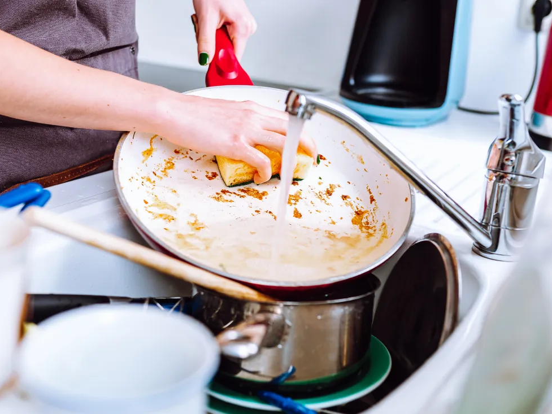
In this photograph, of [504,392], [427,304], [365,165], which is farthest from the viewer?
[365,165]

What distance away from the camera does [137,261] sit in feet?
1.57

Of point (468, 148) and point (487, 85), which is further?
point (487, 85)

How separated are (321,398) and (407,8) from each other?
3.10 ft

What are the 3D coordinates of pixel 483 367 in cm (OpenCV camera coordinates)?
(12, 9, 32)

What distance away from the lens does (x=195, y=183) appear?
829 mm

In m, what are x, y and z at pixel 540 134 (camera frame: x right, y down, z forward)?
(0.53, -0.14, 1.16)

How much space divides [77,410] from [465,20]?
1191 millimetres

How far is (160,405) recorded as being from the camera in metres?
0.25

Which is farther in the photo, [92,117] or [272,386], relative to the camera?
[92,117]

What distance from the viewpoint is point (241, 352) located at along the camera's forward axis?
50 centimetres

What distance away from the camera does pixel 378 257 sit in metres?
0.69

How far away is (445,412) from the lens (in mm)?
389

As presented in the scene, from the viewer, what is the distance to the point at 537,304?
0.30m

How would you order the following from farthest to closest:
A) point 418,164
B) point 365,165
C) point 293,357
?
point 418,164
point 365,165
point 293,357

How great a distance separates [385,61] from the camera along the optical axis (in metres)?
1.28

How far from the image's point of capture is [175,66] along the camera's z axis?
1.81m

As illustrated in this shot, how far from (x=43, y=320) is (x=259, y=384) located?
0.21m

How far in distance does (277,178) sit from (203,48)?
270 millimetres

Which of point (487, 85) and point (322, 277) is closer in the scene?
point (322, 277)

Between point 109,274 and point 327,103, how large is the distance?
0.35 meters

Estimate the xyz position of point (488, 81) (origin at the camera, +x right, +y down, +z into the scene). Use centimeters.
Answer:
(51, -30, 139)

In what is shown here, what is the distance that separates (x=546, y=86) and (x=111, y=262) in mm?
890
